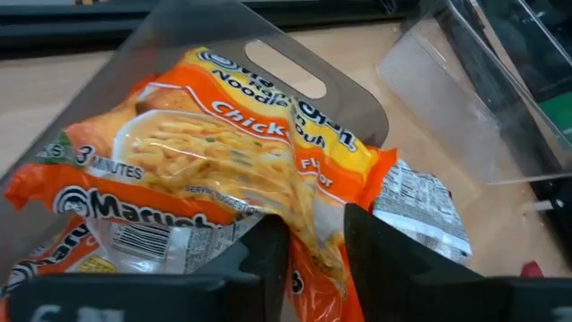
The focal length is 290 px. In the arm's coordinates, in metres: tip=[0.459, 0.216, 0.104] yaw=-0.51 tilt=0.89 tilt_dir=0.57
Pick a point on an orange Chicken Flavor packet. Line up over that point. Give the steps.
Orange Chicken Flavor packet: pixel (213, 151)
Spot straight below the gripper: (226, 246)
Error right in the image ≈ -0.040 m
Error up in the image ≈ 0.016 m
Image right, in the arm's axes = (cos(yaw), sin(yaw)) = (cos(-0.51), sin(-0.51)) = (0.873, -0.488)
Image up, in the arm's axes = (-sin(yaw), cos(yaw)) = (0.488, 0.873)
Move = error right × image right + error up × image up = -0.040 × (0.873, -0.488) + 0.016 × (0.488, 0.873) = (-0.027, 0.033) m
Target = tip + move = (0.459, 0.216) + (-0.027, 0.033) = (0.432, 0.249) m
Length of the move = √((-0.027)² + 0.033²) = 0.043 m
Already lined up (within 0.02 m)? 0.043 ≥ 0.02, so no
